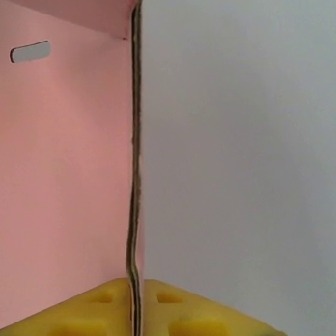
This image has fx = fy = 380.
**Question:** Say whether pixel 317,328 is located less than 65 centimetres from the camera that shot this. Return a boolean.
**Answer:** true

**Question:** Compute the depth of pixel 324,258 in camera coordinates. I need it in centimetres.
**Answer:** approximately 33.4 centimetres

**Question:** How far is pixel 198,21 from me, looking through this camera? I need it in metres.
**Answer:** approximately 0.356 metres

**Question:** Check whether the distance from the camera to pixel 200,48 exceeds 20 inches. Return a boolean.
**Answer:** false

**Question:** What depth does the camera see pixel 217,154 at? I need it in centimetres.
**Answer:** approximately 32.7 centimetres

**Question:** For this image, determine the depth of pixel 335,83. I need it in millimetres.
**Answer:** approximately 385 millimetres

